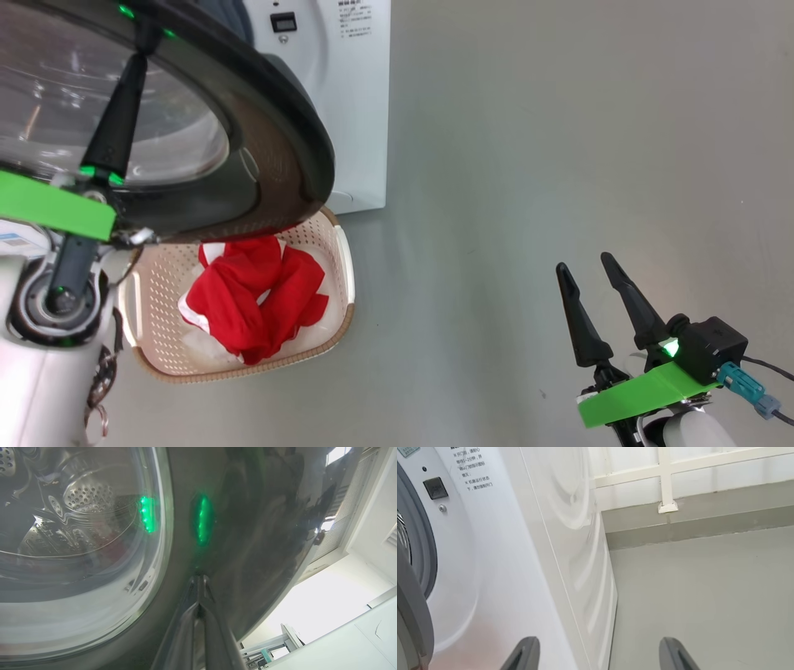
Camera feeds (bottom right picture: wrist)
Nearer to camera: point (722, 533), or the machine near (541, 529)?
The machine near (541, 529).
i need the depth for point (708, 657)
66.3 cm.
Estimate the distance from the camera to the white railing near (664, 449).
124.3 cm.
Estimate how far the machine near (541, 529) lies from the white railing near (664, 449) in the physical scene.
97.7 cm.
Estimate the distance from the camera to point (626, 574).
110.2 cm.
